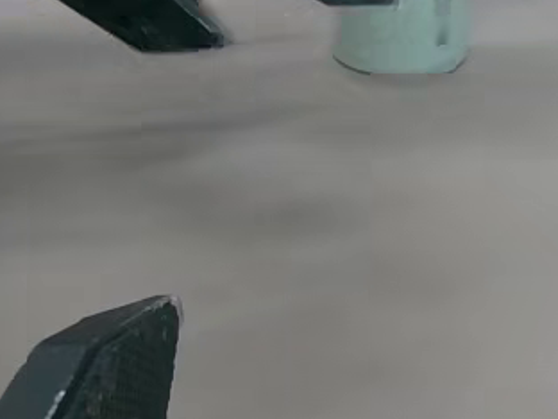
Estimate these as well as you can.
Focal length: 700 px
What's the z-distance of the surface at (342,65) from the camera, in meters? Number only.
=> 0.394
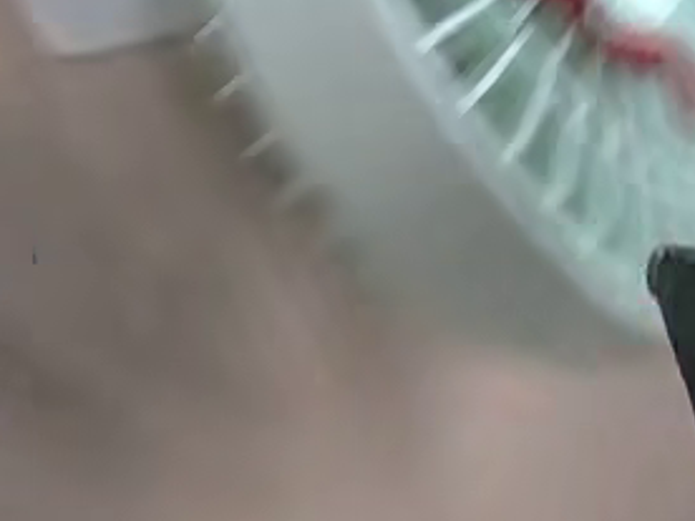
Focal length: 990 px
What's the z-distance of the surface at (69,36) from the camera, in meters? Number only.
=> 0.194
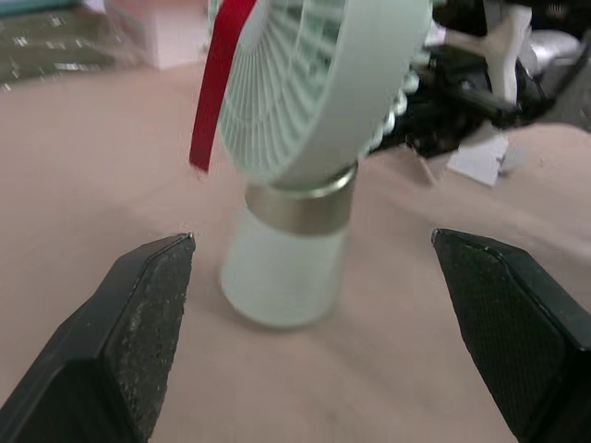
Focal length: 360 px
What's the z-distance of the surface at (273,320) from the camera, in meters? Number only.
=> 0.240
